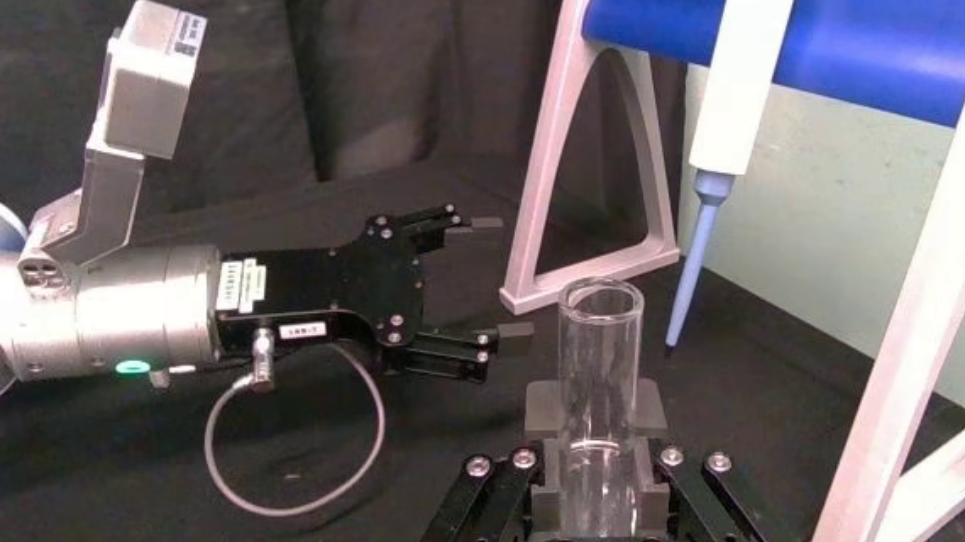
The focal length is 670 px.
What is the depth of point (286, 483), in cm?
36.0
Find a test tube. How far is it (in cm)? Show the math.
Pixel: (600, 307)
Endpoints: (562, 407), (634, 407)
Apparent span = 634 − 562 = 72 px
Actual span ≈ 1.5 cm
Depth = focal length × actual span ÷ apparent span = 670 × 1.5 ÷ 72 = 14.0 cm
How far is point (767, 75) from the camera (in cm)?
31.1
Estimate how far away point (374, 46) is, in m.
0.74
